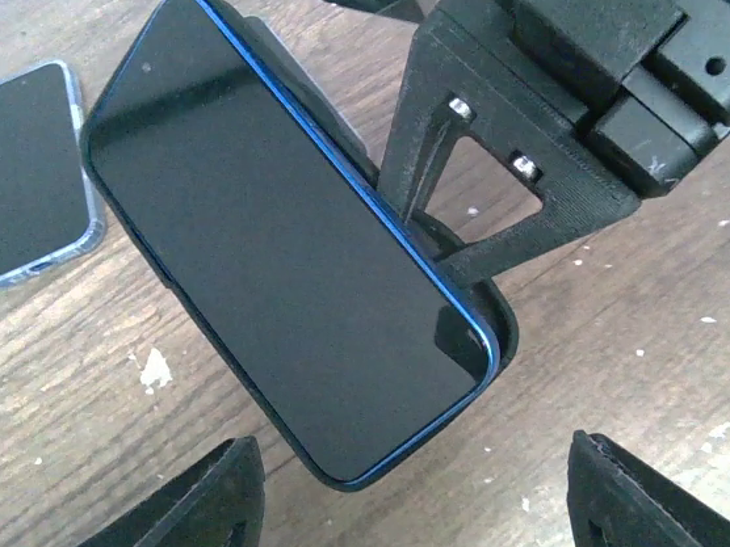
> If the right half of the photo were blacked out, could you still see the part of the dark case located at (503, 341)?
no
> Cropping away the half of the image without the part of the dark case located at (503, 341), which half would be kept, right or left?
right
